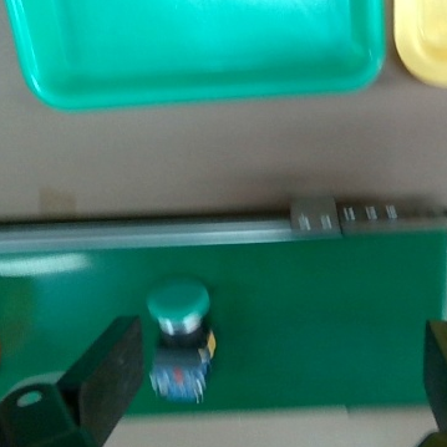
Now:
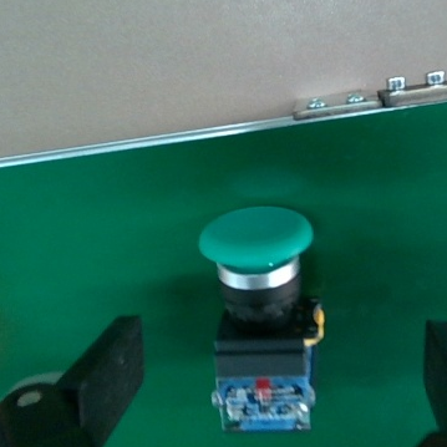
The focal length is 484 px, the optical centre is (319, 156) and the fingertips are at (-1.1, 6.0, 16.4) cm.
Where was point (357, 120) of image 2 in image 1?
[320, 240]
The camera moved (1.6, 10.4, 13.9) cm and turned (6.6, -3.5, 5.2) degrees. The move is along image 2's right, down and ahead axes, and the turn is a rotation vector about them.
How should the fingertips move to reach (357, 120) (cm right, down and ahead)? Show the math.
Match in image 1: (320, 240)
Lens distortion: small
Without the rotation = (320, 240) rotated by (-6.6, 3.5, -5.2) degrees = (360, 297)
Disparity in y = 297 − 120 = 177 px
Pixels from centre = 297 − 156 = 141 px
Depth = (focal length × move down − pixels from centre × move ahead) / disparity = (484 × 10.4 − 141 × 13.9) / 177 = (5033.6 − 1959.9) / 177 = 3073.7 / 177 = 17.4 cm
Right of the camera = (x − centre x) × depth / focal length = (357 − 319) × 17.4 / 484 = 1.4 cm
Down from the camera = (y − centre y) × depth / focal length = (120 − 156) × 17.4 / 484 = -1.3 cm
Offset = (right, down, depth) − fingertips = (1.4, -1.3, 17.4) − (-1.1, 6.0, 16.4) = (2.5, -7.3, 1.0) cm
Between the fingers? no
